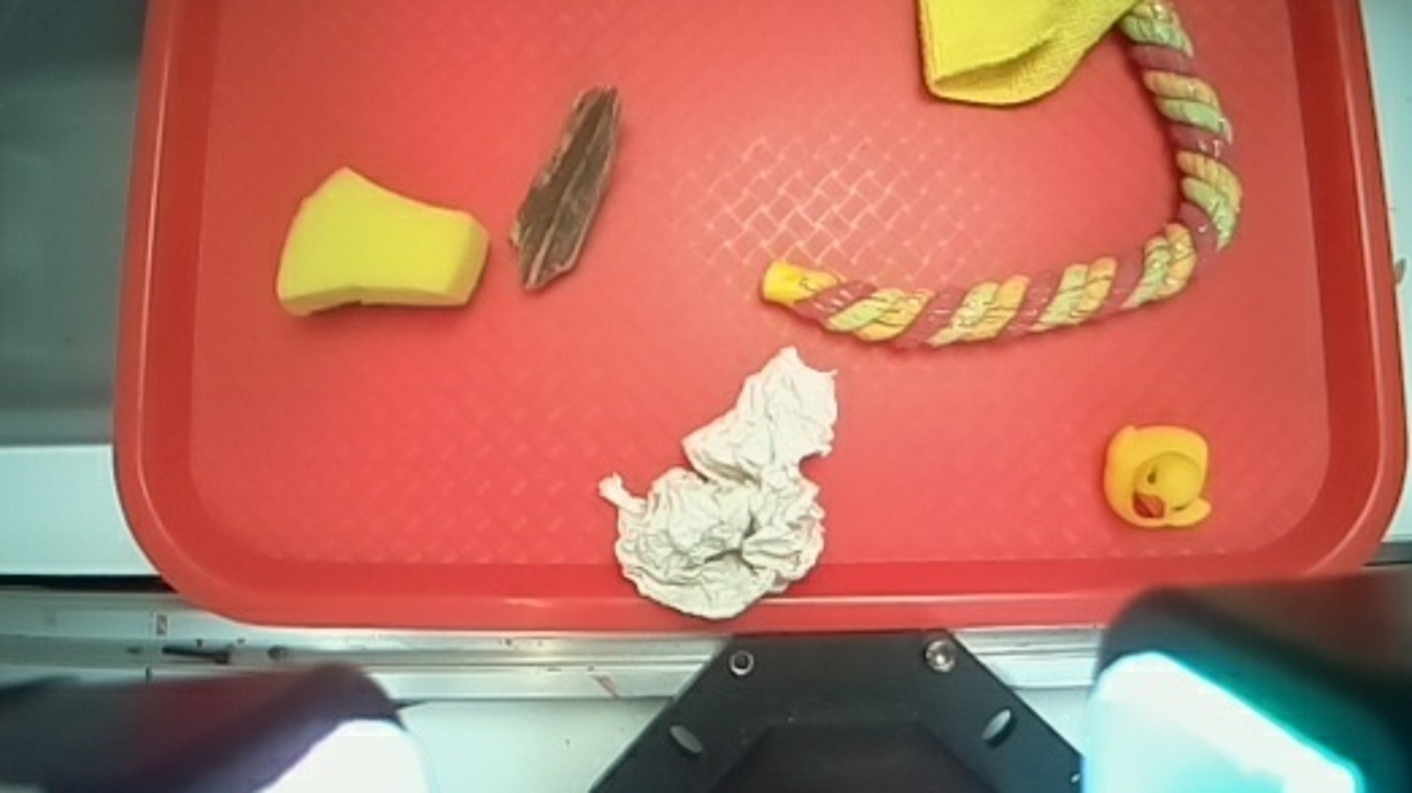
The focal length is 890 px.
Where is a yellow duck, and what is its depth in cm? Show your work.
Pixel: (1154, 467)
Edge pixels: (1105, 477), (1205, 477)
Size in the image = 1205 - 1105 = 100 px
Real size ≈ 2.9 cm
Distance from the camera = focal length · real size / size in the image = 890 · 2.9 / 100 = 25.8 cm
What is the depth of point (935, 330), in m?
0.280
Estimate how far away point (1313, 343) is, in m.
0.294
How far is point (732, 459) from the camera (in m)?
0.275
